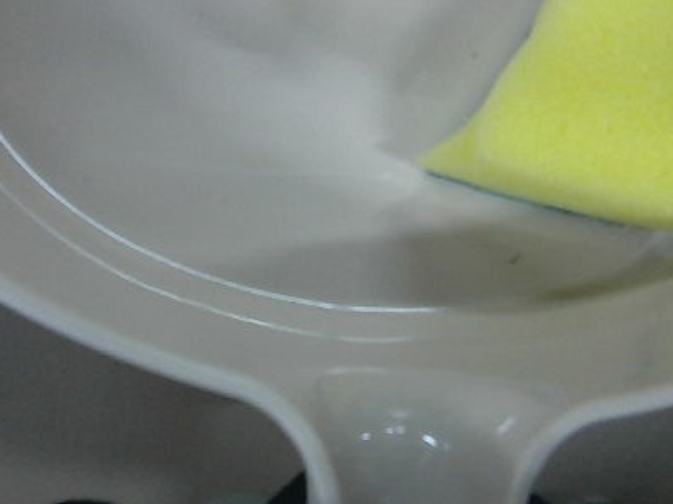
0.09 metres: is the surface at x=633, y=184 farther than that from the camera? Yes
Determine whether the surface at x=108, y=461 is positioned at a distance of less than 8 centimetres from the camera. No
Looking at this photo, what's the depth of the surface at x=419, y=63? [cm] 19.0 centimetres or so.
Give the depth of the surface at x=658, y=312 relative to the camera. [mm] Roughly 176 millimetres from the viewpoint.
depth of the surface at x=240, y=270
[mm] Approximately 188 millimetres.
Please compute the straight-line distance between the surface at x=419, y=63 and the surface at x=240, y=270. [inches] approx 2.6 inches
